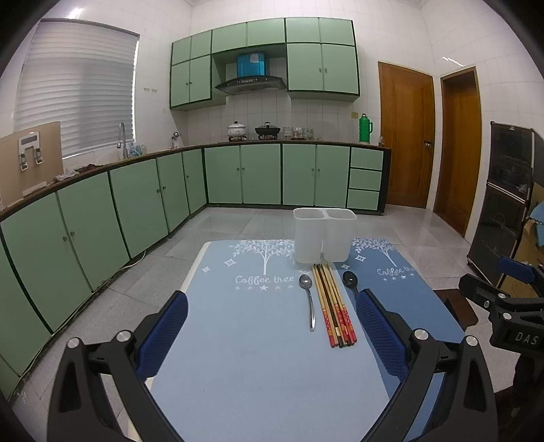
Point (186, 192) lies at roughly 203 cm from the camera.
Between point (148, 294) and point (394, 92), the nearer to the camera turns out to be point (148, 294).
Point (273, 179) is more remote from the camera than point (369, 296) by 217 cm.
